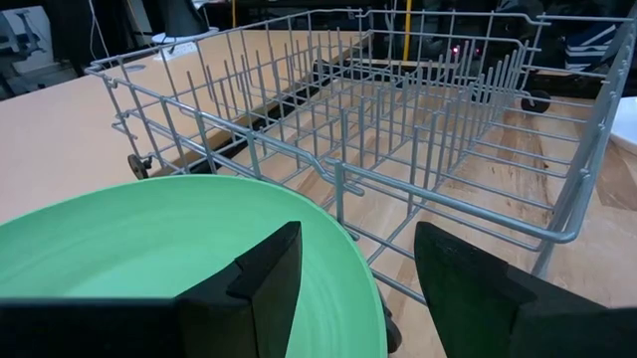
Between pixel (36, 40) and pixel (474, 331), the nearer to the camera turns out to be pixel (474, 331).
Between pixel (24, 23) and pixel (560, 276), the nearer to the camera turns out to be pixel (560, 276).
Between pixel (494, 43) and pixel (92, 41), the nearer to the camera turns out to be pixel (494, 43).
The range from the camera to pixel (99, 140) is 630 millimetres.
Pixel (36, 40) and pixel (92, 41) sit about 441 millimetres from each other.
